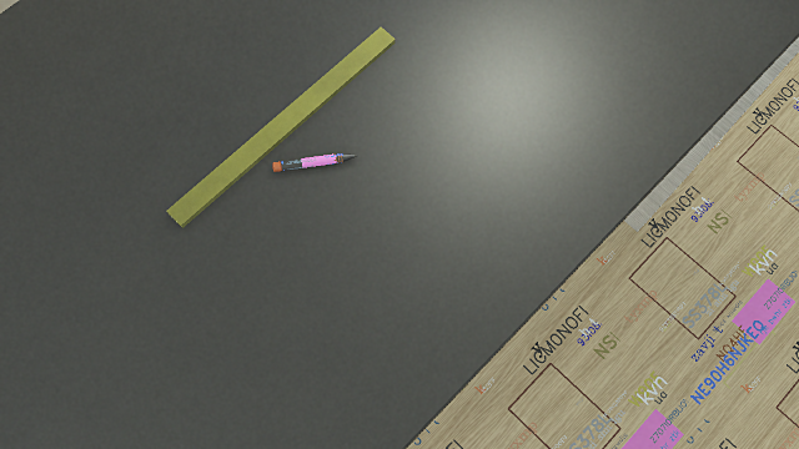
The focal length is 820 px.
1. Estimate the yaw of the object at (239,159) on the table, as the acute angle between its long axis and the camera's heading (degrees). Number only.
41
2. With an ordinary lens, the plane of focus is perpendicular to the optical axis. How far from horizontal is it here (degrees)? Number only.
20
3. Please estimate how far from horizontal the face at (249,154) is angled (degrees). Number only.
1
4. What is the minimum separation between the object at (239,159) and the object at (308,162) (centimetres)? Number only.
1.3
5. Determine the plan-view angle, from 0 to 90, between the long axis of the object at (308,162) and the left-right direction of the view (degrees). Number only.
9
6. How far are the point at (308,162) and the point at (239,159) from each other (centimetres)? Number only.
7.0
